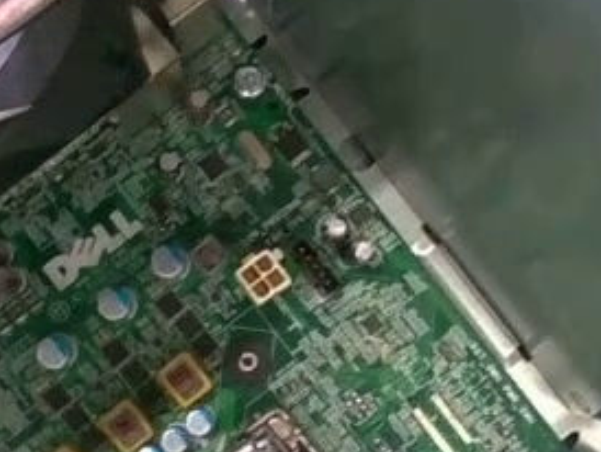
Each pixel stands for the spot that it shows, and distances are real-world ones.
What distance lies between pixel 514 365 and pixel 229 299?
0.08 metres

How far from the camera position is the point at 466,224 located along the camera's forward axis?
20.2 cm

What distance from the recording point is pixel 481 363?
0.722 feet

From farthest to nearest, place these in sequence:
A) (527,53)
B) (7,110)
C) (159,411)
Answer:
(159,411) > (7,110) > (527,53)

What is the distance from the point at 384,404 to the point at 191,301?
0.180 ft

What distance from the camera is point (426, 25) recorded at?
15.0 cm

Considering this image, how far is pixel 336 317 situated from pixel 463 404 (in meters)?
0.04

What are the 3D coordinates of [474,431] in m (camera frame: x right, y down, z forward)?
(0.044, 0.052, 0.218)

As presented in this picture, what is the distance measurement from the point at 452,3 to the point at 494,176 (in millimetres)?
42

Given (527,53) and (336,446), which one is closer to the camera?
(527,53)

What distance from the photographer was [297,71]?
23.5cm

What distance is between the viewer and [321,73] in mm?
224

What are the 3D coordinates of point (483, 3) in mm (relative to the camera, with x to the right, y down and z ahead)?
(26, -31, 128)

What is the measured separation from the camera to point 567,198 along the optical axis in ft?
0.48

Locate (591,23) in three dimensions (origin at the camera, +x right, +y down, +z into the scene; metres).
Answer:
(0.034, -0.024, 0.108)

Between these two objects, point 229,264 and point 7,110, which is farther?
point 229,264

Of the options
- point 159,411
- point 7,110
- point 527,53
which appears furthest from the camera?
point 159,411

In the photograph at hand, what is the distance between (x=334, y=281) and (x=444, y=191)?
35 millimetres

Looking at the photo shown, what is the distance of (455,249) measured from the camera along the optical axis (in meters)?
0.23

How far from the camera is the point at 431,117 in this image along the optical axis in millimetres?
176

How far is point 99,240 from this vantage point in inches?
8.55

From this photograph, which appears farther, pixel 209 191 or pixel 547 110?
pixel 209 191

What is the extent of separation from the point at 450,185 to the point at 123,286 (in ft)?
0.27
